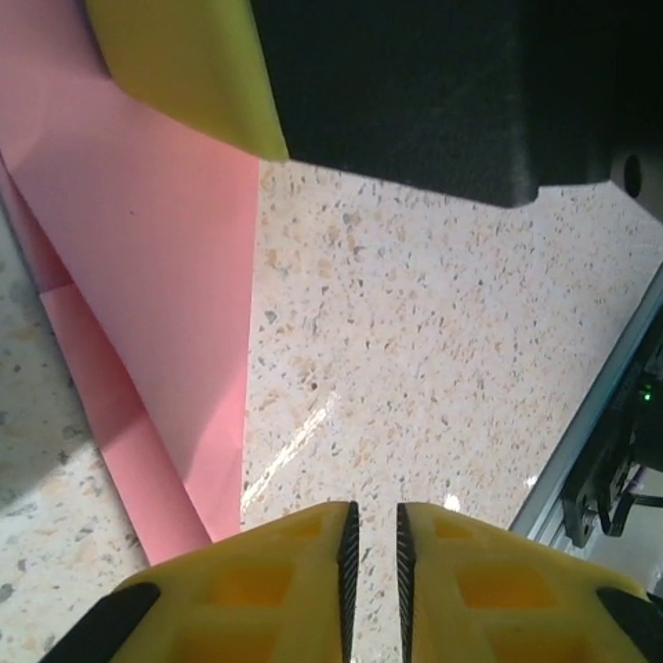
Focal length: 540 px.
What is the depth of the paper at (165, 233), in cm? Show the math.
Physical size ≈ 4.6 cm
Edge pixels: (37, 283), (255, 199)
Size in pixels = sqrt((255 - 37)^2 + (283 - 199)^2) = 234 px
Distance from the camera = focal length * physical size / size in pixels = 540 * 4.6 / 234 = 10.6 cm
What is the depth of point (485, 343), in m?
0.212
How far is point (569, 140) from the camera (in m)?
0.073
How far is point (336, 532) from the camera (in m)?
0.077
